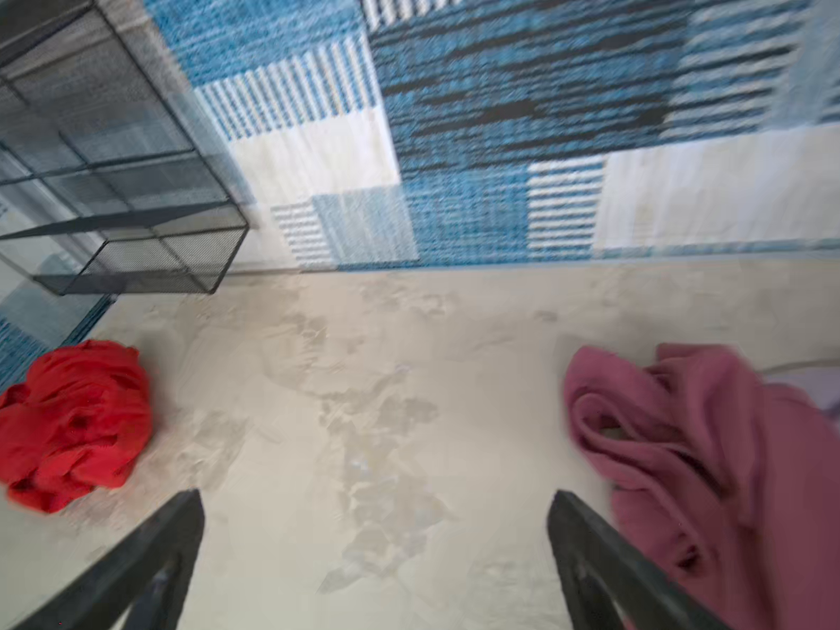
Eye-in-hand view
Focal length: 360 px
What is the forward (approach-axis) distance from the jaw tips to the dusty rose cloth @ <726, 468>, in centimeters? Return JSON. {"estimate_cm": 7.2}
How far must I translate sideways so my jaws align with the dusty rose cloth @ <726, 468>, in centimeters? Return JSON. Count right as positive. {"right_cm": 18.9}
